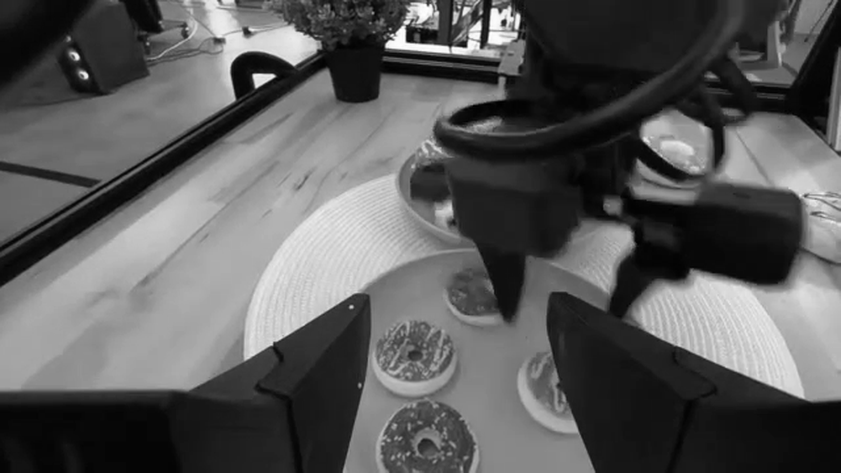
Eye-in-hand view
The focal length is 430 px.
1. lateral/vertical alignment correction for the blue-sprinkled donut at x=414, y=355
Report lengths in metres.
left by 0.016 / down by 0.091
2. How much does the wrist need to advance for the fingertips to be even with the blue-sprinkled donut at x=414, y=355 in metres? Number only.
0.112
